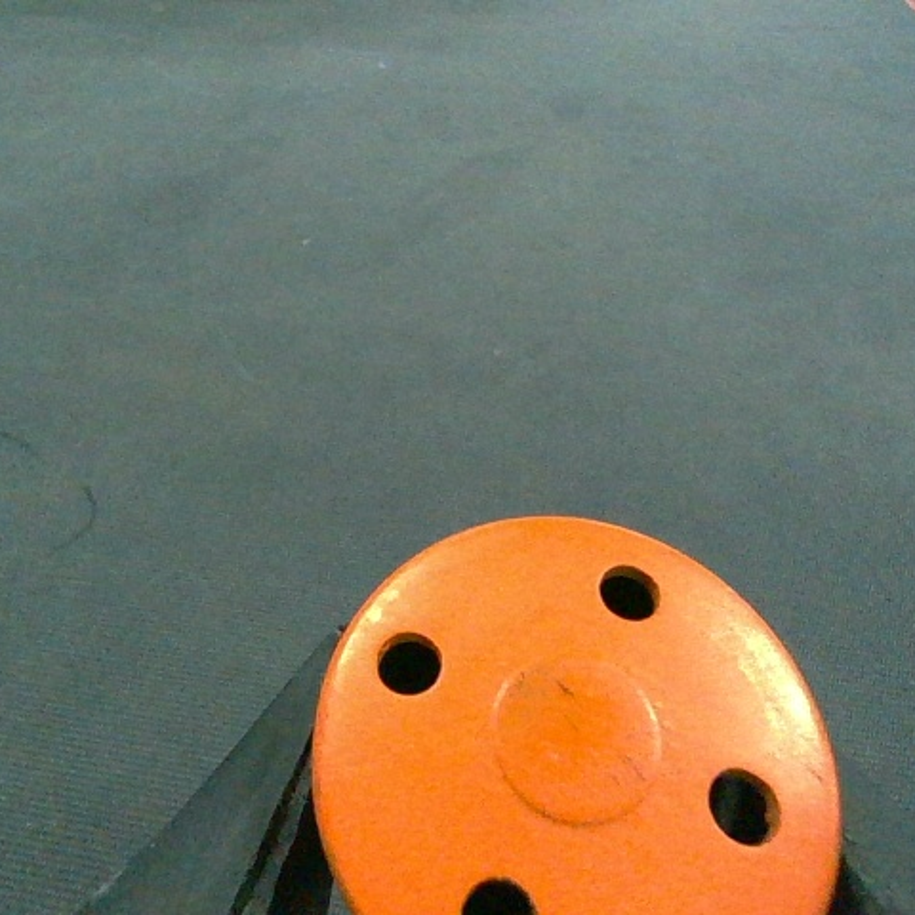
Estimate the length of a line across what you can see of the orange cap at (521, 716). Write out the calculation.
Actual size ~ 4.5 cm
Edges: (319, 716), (820, 716)
Size in pixels = 820 - 319 = 501 px
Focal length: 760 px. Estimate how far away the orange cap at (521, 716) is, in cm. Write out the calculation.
Depth = focal length * actual size / size in pixels = 760 * 4.5 / 501 = 6.8 cm
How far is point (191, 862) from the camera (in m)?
0.062
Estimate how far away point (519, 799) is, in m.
0.064
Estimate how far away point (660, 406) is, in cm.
39.3
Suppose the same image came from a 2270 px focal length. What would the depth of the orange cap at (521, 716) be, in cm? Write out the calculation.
Depth = focal length * actual size / size in pixels = 2270 * 4.5 / 501 = 20.4 cm
